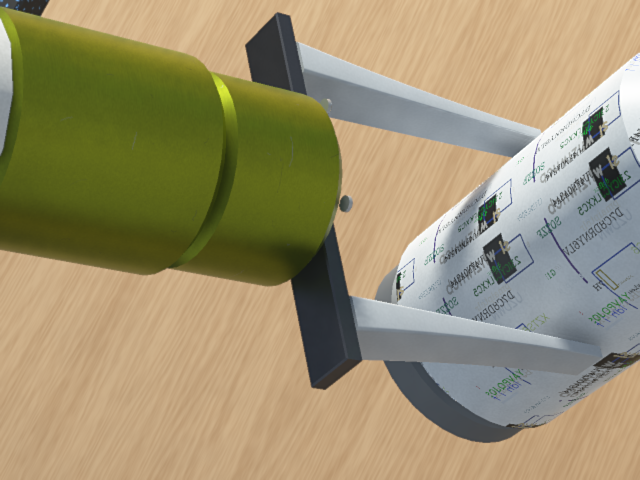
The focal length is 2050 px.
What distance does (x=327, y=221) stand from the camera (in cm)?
58.9

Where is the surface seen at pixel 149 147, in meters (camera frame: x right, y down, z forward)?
(-0.046, -0.025, 0.549)

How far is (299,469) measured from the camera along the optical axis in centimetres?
172.3

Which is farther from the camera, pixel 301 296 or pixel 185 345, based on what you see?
pixel 185 345

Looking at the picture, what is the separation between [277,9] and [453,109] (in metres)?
1.235

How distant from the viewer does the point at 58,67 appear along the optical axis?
53.8cm

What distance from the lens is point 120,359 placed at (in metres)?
1.774

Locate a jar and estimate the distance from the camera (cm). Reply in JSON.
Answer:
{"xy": [535, 268], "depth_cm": 64.6}

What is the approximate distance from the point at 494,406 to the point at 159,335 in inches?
43.79

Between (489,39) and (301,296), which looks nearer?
(301,296)

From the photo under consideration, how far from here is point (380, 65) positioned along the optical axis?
6.097ft

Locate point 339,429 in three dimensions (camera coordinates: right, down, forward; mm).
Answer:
(16, 160, 1733)

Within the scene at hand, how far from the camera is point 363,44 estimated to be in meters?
1.868

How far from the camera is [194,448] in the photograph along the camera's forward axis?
1738 millimetres

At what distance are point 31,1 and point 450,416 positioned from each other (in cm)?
42.2

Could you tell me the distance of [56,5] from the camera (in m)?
1.911

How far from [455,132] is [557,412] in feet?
0.334

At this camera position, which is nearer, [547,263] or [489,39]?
[547,263]
